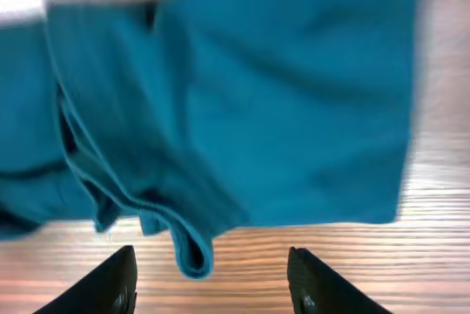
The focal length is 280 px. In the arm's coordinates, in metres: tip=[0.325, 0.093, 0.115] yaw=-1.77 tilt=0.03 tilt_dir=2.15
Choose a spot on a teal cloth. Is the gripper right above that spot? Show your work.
Teal cloth: pixel (202, 116)
Spot straight below the gripper: (222, 151)
Error right in the picture ~ -0.013 m
Error up in the picture ~ 0.022 m
Picture right, in the arm's axes = (cos(yaw), sin(yaw)) = (cos(-1.77), sin(-1.77)) = (-0.198, -0.980)
Picture up, in the arm's axes = (-sin(yaw), cos(yaw)) = (0.980, -0.198)
Move = error right * picture right + error up * picture up = -0.013 * (-0.198, -0.980) + 0.022 * (0.980, -0.198) = (0.024, 0.008) m
New position = tip + move = (0.325, 0.093) + (0.024, 0.008) = (0.349, 0.101) m
Length of the move = sqrt(0.024**2 + 0.008**2) = 0.025 m
Lined up (within 0.02 m)? 0.025 >= 0.02, so no
